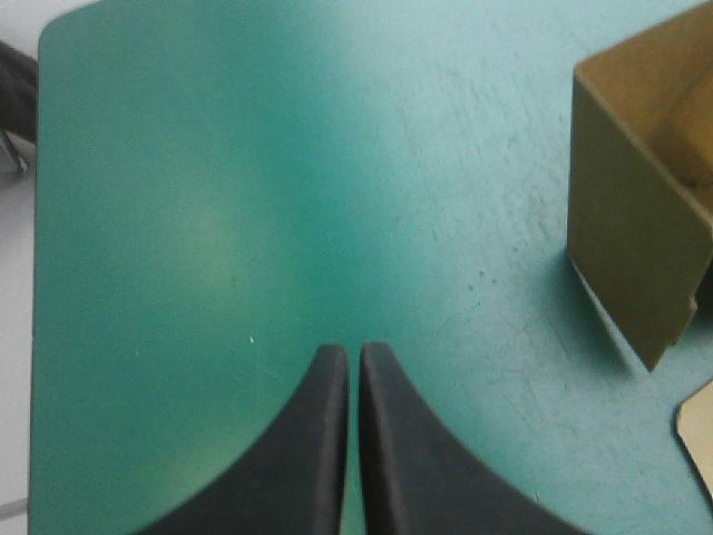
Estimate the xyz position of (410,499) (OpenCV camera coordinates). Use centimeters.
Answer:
(0.7, 3.0, 6.4)

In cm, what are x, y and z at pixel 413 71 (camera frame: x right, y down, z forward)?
(5.7, -15.5, 50.9)

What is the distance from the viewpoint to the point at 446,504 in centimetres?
6.4

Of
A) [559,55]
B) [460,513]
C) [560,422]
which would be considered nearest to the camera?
[460,513]

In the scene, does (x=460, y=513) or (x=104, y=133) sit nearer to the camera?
(x=460, y=513)

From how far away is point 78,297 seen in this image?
0.49m

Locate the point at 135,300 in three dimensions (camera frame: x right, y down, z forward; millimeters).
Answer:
(-185, 52, 474)

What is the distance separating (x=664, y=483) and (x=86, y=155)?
558 mm

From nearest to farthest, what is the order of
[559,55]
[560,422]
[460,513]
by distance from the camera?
1. [460,513]
2. [560,422]
3. [559,55]

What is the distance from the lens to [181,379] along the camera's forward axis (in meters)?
0.43

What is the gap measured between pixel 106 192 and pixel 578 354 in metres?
0.44

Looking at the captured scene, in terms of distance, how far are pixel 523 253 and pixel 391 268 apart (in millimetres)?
100

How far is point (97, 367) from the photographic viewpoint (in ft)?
1.49

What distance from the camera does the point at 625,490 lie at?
0.34m

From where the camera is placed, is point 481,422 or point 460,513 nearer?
point 460,513

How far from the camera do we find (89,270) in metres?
0.50

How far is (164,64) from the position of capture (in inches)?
23.20

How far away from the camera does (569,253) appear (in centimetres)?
40.6

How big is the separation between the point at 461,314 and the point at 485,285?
0.093 ft

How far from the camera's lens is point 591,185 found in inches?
12.21

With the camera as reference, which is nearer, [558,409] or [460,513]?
[460,513]

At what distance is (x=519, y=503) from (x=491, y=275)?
1.177ft

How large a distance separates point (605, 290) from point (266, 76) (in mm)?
367
